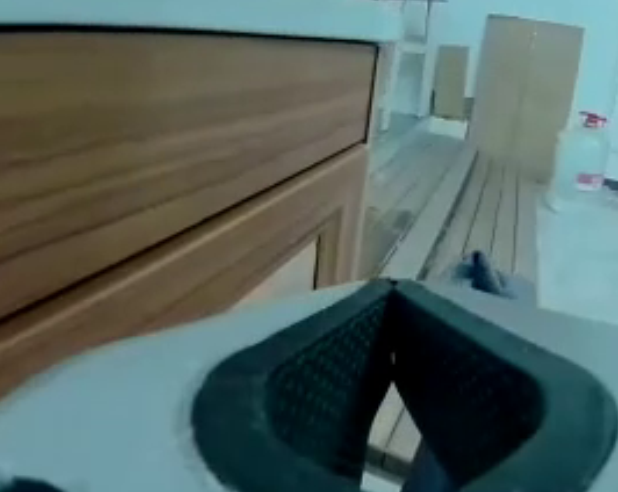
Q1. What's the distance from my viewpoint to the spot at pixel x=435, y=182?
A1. 135 centimeters

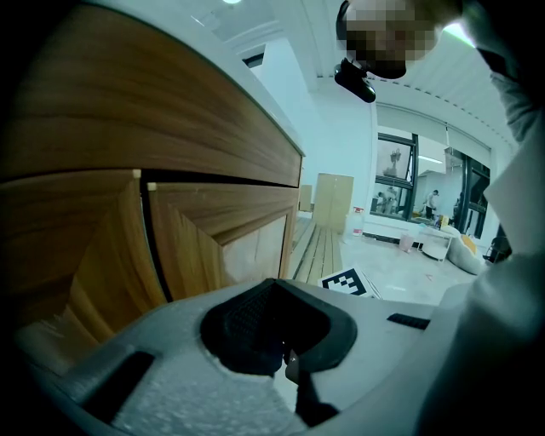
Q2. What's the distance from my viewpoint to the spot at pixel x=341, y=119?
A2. 175 centimeters

